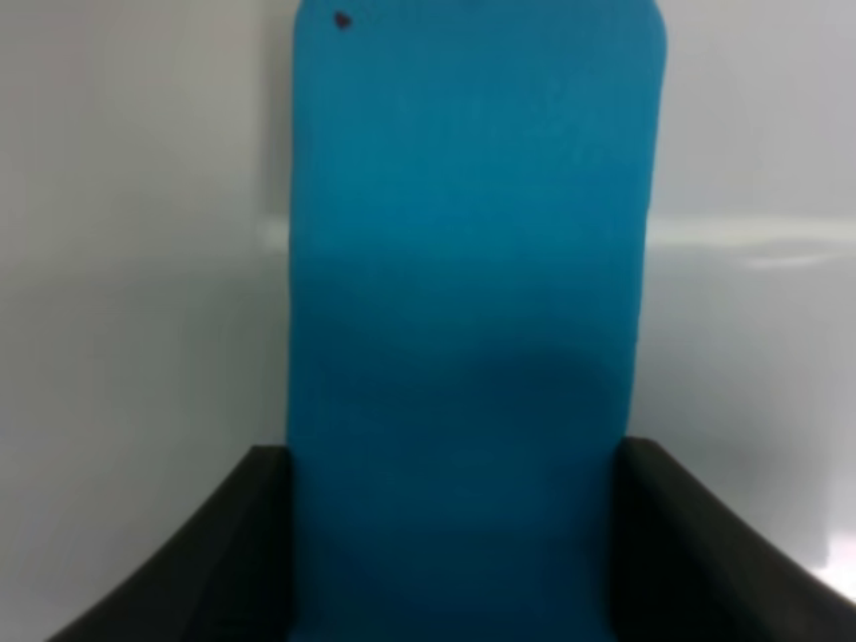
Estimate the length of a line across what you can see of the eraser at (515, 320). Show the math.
Physical size ~ 4.7 cm
Edges: (290, 318), (637, 322)
Apparent size = sqrt((637 - 290)**2 + (322 - 318)**2) = 347 px
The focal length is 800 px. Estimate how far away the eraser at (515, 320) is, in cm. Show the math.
Distance = focal length * physical size / apparent size = 800 * 4.7 / 347 = 10.8 cm
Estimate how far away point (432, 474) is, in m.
0.111
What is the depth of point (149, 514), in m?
0.127
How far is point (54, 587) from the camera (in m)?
0.129
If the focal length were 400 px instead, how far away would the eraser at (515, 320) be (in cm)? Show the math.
Distance = focal length * physical size / apparent size = 400 * 4.7 / 347 = 5.4 cm
